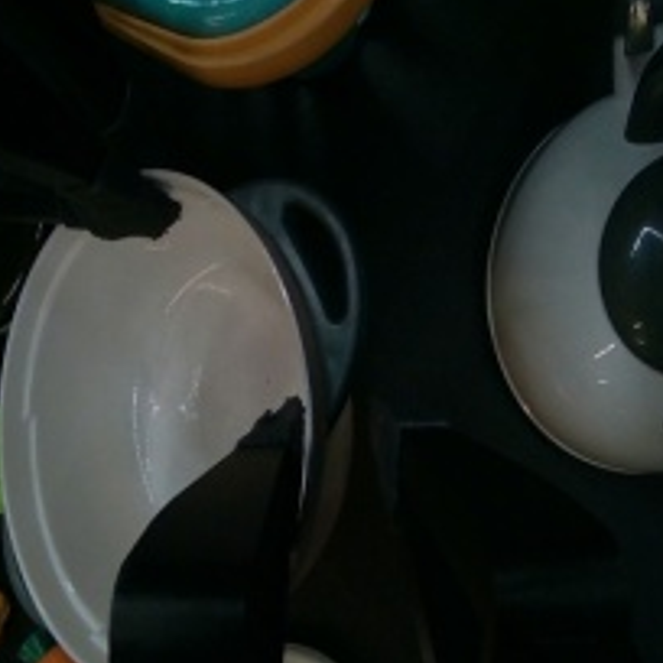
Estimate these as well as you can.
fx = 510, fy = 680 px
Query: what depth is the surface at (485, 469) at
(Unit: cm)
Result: 9.5 cm
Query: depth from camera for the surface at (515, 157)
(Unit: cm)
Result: 23.0 cm
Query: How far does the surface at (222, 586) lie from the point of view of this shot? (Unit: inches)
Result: 2.8 in
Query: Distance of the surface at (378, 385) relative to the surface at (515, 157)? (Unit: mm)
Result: 98 mm
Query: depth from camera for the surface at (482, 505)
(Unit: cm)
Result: 8.4 cm
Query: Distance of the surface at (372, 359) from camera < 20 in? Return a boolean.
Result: true
